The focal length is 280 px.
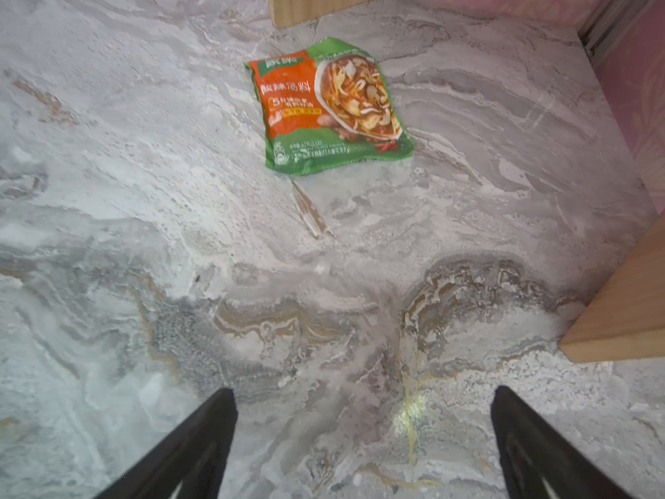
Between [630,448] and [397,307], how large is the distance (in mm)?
167

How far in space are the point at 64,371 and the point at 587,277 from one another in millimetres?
354

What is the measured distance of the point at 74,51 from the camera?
27.1 centimetres

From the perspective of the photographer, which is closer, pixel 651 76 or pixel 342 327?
pixel 342 327

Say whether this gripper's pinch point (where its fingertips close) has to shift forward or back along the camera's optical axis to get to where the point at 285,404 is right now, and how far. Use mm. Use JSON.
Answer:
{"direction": "forward", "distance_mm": 74}

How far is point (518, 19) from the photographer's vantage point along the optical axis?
1.122 ft

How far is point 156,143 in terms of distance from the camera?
0.24m

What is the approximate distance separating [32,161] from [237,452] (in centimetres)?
24.0

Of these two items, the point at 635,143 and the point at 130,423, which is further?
the point at 635,143

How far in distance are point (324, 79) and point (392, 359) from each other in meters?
0.23

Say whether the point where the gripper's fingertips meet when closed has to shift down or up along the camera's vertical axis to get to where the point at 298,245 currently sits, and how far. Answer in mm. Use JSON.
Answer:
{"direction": "up", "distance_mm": 51}

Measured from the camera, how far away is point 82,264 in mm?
197

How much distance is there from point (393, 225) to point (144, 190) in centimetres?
18.6

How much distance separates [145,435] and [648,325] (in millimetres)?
272

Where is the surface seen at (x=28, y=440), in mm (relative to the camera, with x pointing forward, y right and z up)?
(161, -152, -90)

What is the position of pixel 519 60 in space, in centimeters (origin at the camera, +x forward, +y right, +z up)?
(30.7, 22.2, 20.9)

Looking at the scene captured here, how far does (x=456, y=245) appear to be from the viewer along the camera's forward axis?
211 millimetres

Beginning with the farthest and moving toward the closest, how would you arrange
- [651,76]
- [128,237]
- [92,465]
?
1. [651,76]
2. [128,237]
3. [92,465]

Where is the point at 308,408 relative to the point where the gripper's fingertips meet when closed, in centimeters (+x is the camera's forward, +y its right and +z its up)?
(7.3, -2.2, -3.9)

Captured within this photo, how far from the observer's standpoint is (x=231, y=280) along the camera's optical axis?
19.6 centimetres

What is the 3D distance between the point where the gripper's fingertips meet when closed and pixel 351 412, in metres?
0.08

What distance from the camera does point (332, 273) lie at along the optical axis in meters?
0.20

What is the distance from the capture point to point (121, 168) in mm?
226

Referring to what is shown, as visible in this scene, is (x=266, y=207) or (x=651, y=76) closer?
(x=266, y=207)

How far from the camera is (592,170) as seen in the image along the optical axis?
0.813 ft

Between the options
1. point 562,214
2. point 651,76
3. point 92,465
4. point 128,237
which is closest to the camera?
point 92,465

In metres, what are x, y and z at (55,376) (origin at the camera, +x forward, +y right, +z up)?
(0.172, -0.151, -0.065)
